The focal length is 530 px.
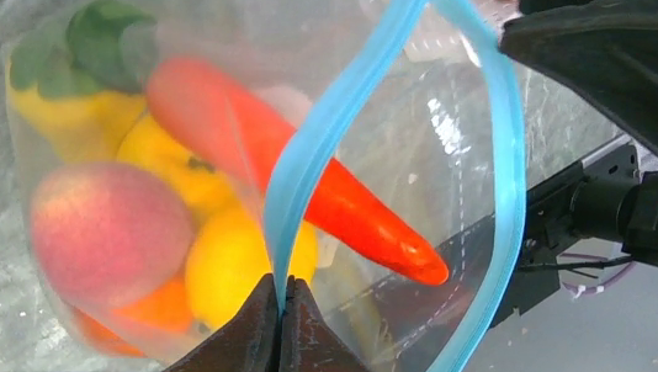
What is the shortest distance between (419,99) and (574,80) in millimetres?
297

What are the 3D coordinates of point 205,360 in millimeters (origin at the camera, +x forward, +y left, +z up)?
(84, 20, -29)

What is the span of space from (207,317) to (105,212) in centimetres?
6.9

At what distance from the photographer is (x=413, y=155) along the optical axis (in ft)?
1.577

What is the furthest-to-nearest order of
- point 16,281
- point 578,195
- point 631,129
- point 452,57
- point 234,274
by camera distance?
1. point 578,195
2. point 452,57
3. point 16,281
4. point 234,274
5. point 631,129

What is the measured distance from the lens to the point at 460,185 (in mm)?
511

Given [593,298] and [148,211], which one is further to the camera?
[593,298]

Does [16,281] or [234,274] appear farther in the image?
[16,281]

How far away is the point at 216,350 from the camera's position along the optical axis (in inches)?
3.53

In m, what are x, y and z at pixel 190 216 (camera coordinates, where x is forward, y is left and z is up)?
(0.258, 0.068, -0.015)

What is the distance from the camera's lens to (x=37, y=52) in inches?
12.94

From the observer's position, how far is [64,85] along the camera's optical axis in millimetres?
334

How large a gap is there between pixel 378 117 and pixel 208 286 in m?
0.250

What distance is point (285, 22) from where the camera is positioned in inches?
16.05

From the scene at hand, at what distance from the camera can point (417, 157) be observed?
483 millimetres

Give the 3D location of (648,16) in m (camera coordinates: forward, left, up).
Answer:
(0.148, -0.086, 0.045)

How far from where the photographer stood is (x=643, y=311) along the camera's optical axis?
688mm

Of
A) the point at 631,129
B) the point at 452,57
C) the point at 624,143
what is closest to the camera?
the point at 631,129

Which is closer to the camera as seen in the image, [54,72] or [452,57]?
[54,72]

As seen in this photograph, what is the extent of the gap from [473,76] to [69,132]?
13.76 inches

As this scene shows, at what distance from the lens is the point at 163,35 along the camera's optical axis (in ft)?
1.193

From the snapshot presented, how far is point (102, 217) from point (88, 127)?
0.386 ft

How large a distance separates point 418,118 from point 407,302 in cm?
16.8
